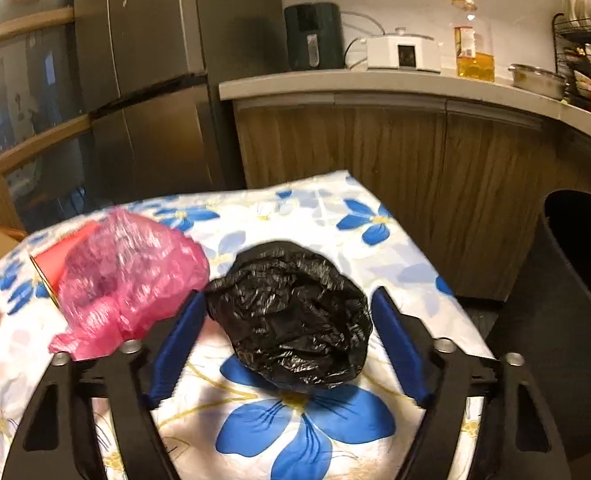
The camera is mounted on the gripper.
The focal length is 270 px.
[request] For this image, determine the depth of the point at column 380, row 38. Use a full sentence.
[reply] The point at column 380, row 38 has a depth from the camera of 66.4 cm.
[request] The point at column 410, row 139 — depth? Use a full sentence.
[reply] The point at column 410, row 139 appears at a camera distance of 61.2 cm.
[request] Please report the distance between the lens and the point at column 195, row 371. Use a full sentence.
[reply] The depth of the point at column 195, row 371 is 14.2 cm.
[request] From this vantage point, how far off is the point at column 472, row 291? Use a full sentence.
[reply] Relative to the camera, the point at column 472, row 291 sits at a depth of 79.0 cm.
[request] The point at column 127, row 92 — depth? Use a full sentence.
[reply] The distance from the camera to the point at column 127, row 92 is 68.2 cm.
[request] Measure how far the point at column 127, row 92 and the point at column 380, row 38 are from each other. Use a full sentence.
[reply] Going straight from the point at column 127, row 92 to the point at column 380, row 38 covers 87.2 cm.
